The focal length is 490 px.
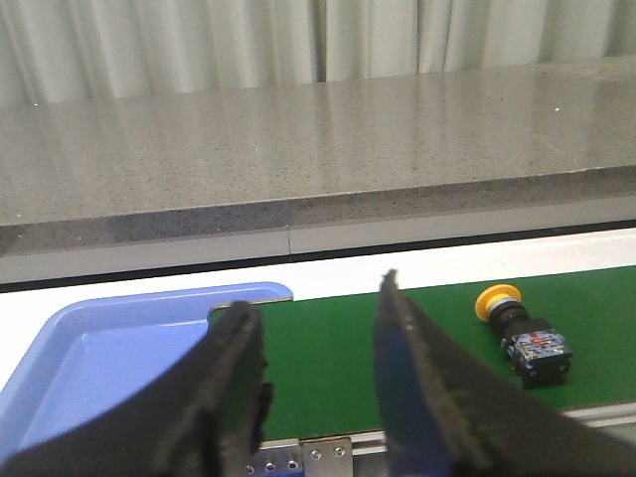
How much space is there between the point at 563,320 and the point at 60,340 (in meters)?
0.49

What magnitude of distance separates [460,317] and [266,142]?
1.596ft

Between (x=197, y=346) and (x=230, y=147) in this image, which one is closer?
(x=197, y=346)

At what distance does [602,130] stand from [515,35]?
0.60 metres

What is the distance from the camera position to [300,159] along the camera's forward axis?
723mm

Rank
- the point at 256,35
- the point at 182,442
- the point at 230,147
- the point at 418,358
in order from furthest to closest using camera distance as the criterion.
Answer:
the point at 256,35
the point at 230,147
the point at 418,358
the point at 182,442

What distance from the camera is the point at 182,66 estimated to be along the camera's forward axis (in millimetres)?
1182

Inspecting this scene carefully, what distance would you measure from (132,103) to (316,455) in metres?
0.99

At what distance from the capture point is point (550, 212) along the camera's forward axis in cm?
64.3

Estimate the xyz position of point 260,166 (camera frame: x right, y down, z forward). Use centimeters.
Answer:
(-8.4, -7.3, 70.8)

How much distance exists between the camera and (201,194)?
629 mm

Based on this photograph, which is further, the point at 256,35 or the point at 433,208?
the point at 256,35

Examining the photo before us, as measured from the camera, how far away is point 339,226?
62.9 centimetres

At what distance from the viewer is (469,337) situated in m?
0.40

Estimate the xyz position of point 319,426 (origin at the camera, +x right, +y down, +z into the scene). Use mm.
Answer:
(0, 144, 335)

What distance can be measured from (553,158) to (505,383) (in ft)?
2.10

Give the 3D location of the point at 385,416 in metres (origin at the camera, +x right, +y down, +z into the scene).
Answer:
(0.014, 0.044, 0.106)

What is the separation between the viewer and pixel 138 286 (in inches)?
24.37

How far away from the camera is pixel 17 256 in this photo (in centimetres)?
60.8

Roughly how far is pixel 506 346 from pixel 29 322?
51.5 centimetres

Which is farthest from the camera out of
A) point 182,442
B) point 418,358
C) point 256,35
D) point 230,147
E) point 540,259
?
point 256,35

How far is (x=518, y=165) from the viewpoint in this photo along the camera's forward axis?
24.99 inches

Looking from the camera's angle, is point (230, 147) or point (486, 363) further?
point (230, 147)
